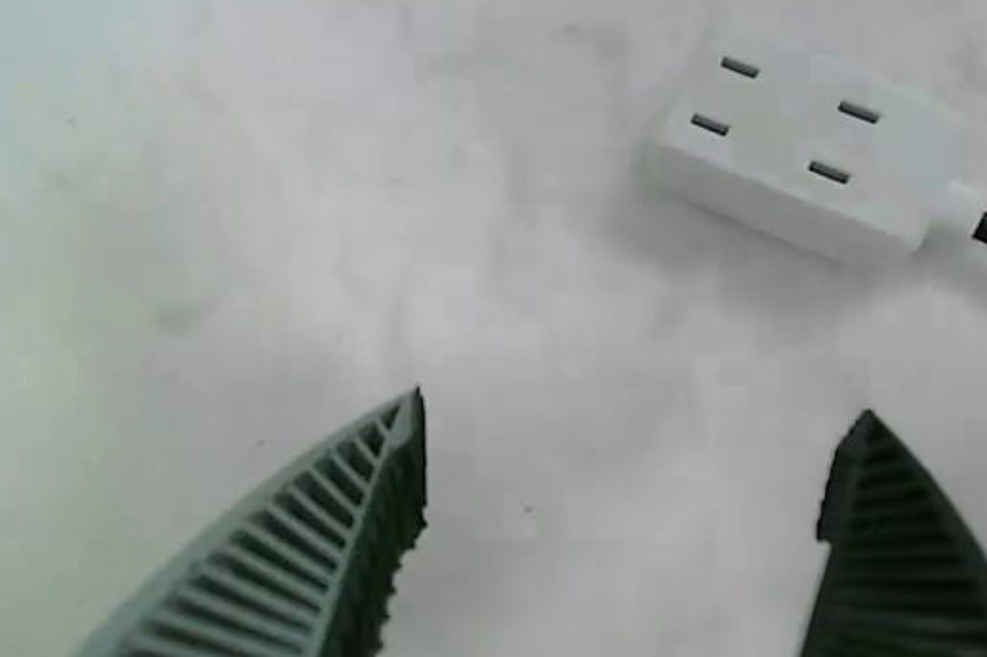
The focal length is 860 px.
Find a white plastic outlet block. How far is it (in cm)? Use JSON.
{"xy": [793, 141], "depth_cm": 15.8}
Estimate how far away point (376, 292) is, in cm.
18.0
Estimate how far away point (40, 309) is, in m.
0.200
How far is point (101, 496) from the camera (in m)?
0.185
